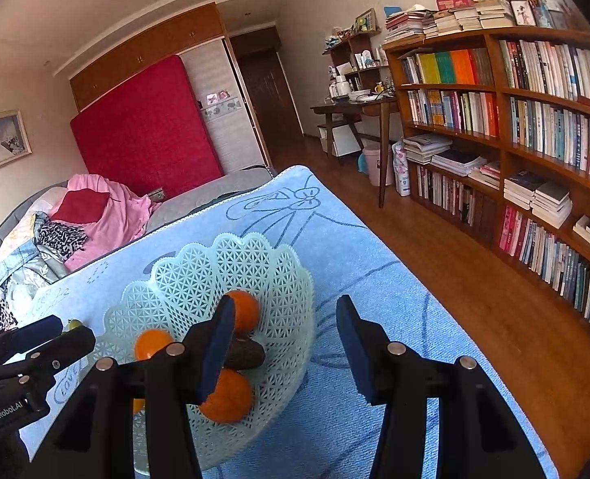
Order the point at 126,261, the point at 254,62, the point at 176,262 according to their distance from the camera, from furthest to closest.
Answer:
the point at 254,62
the point at 126,261
the point at 176,262

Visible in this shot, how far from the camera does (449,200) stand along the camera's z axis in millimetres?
1349

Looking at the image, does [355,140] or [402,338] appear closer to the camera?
[402,338]

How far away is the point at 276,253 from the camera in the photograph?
0.20 m

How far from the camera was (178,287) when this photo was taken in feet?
0.78

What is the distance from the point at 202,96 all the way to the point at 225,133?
61.1 centimetres

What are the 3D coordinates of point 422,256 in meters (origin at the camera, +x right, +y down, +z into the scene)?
(0.672, 0.090, 1.196)

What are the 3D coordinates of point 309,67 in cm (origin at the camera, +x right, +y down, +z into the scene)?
(25.0, -255.4, 308.0)

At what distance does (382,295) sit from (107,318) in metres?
0.26

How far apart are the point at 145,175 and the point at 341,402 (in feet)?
10.67

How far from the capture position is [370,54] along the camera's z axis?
4.962ft

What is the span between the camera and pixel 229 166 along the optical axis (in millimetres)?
3138

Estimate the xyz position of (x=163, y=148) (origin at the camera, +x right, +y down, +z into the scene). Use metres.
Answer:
(-1.572, -1.101, 2.561)

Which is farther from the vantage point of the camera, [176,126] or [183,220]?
[176,126]

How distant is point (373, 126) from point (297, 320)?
8.329 feet

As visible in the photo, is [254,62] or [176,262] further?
[254,62]

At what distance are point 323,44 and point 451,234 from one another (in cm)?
264.0

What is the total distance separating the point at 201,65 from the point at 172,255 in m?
3.23

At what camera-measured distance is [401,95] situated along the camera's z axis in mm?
1319

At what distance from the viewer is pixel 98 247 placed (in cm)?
109.9

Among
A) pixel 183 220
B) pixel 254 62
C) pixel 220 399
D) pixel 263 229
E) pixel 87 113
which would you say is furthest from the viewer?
pixel 254 62

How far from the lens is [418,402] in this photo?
0.05 m

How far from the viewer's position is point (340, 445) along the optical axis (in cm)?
10.9
